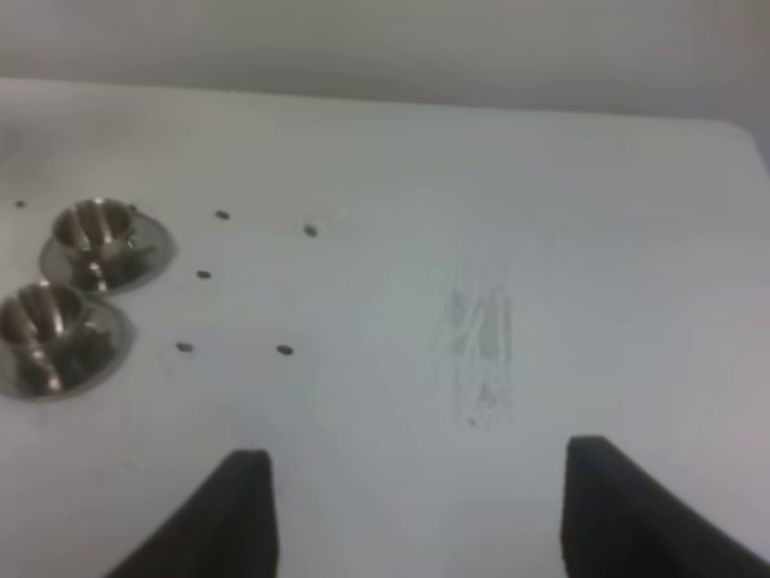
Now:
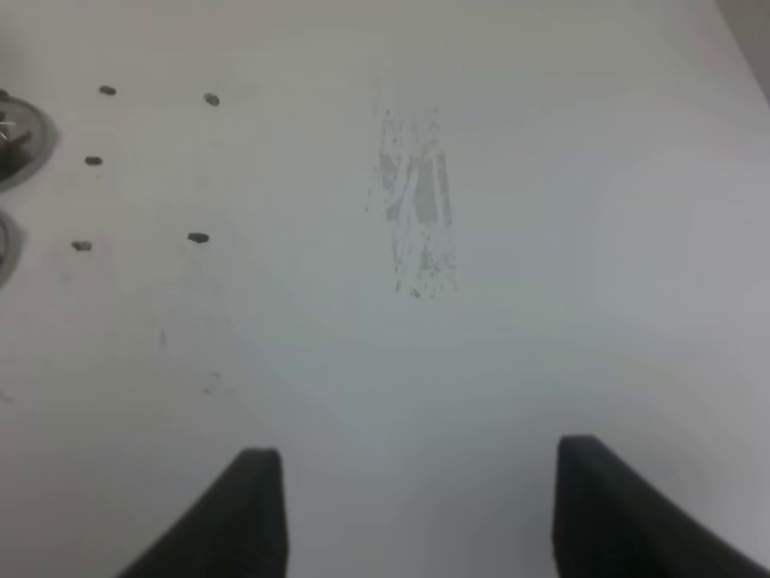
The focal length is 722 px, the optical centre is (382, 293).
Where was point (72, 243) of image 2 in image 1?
[177, 344]
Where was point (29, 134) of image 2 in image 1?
[153, 247]
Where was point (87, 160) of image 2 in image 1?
[198, 273]
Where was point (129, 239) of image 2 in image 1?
[225, 345]
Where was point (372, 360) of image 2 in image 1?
[427, 481]
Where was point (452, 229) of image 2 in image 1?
[511, 367]
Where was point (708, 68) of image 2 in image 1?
[762, 244]
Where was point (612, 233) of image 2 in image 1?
[662, 388]
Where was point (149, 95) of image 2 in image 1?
[257, 222]
